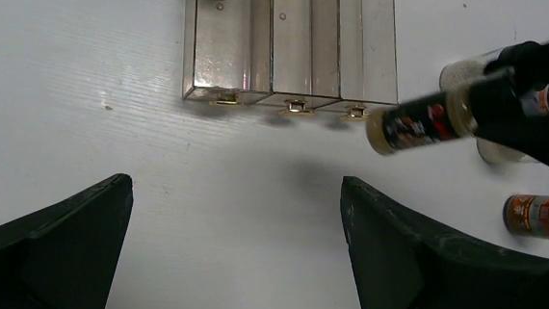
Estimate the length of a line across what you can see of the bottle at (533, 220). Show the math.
True size ≈ 5.6 cm
Edge pixels: (532, 236), (535, 195)
Size in pixels = √((535 − 532)² + (236 − 195)²) = 41 px
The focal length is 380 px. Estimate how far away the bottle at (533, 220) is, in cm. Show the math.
Depth = focal length × true size ÷ size in pixels = 380 × 5.6 ÷ 41 = 51.9 cm
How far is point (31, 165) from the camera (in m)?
0.35
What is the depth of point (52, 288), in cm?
9.1
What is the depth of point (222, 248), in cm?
41.0
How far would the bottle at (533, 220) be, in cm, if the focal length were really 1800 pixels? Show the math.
Depth = focal length × true size ÷ size in pixels = 1800 × 5.6 ÷ 41 = 245.9 cm
